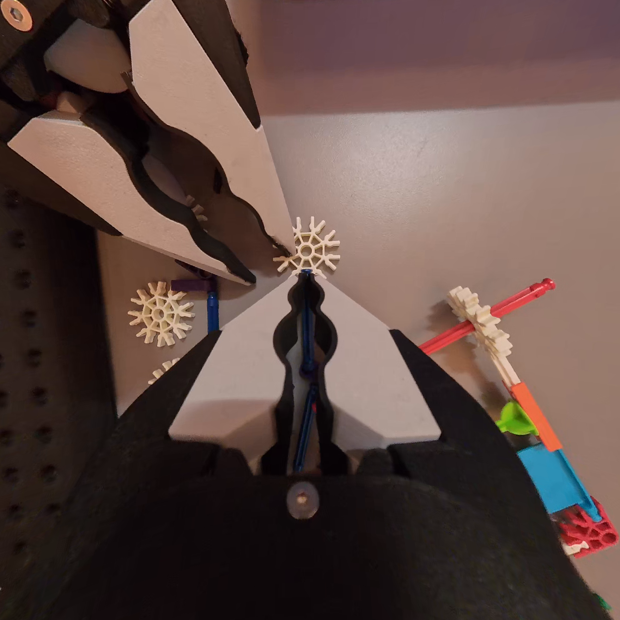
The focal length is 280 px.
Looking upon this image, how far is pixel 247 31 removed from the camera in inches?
6.16

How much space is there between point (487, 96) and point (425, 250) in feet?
0.29

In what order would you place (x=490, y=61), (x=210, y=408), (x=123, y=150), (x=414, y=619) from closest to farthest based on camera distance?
(x=414, y=619) < (x=210, y=408) < (x=123, y=150) < (x=490, y=61)

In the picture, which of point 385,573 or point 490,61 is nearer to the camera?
point 385,573

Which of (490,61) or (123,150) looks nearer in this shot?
(123,150)

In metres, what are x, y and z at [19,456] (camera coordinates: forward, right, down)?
(0.158, -0.162, 0.082)

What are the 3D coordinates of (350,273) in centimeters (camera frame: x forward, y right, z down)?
(16.1, 2.3, -2.1)

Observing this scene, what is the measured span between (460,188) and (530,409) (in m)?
0.12

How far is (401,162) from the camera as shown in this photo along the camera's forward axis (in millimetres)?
156

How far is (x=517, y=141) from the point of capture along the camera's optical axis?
15.1cm

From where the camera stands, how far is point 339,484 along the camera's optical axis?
0.05 m

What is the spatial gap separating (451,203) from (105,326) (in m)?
0.21

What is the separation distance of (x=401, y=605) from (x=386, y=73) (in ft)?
0.68

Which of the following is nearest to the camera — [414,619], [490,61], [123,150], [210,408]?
[414,619]

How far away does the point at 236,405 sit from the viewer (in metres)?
0.07

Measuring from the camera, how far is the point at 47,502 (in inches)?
6.25

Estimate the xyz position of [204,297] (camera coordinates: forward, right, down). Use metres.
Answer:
(0.167, -0.063, -0.007)

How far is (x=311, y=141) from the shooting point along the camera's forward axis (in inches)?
6.23

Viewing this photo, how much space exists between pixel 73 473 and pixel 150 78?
19.6cm

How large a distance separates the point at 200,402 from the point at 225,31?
0.11 meters

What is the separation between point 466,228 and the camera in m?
0.16

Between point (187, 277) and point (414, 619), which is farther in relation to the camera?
point (187, 277)

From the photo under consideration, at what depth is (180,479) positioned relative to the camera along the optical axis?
0.183 ft
